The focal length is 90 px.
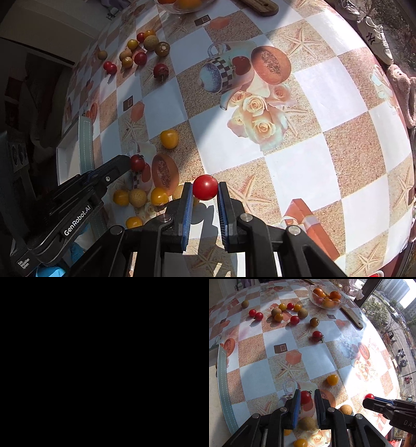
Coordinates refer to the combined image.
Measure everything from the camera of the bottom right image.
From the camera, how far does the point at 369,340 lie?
250mm

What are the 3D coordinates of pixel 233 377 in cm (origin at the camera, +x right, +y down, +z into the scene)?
(-15.3, 2.5, 12.9)

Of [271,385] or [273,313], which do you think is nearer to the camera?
[271,385]

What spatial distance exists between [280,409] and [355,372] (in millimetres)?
178

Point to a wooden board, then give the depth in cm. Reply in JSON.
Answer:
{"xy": [351, 315], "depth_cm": 26.3}

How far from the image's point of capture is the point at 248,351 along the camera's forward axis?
0.15 meters

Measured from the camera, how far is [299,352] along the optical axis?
0.18m

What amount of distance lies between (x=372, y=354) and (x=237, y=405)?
1.161 feet

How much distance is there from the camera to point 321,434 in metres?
0.13

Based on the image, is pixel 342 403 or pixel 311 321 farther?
pixel 311 321

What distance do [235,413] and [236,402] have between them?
0.077 ft

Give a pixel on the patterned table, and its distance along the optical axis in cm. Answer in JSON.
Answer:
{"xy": [283, 336], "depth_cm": 18.3}

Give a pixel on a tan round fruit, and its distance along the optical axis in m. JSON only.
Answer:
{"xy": [307, 423], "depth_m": 0.116}

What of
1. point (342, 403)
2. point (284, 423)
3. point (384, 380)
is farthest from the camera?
point (384, 380)

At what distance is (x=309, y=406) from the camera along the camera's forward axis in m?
0.15

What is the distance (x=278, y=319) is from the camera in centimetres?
18.7

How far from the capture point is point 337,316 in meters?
0.25

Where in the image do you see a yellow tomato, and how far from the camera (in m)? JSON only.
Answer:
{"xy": [300, 444], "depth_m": 0.103}

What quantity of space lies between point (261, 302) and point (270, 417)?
31.1 cm

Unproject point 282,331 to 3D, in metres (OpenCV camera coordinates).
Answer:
(-0.067, -0.071, 0.188)

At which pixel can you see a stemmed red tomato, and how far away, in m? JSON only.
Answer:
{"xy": [305, 397], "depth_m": 0.135}

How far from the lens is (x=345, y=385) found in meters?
0.18
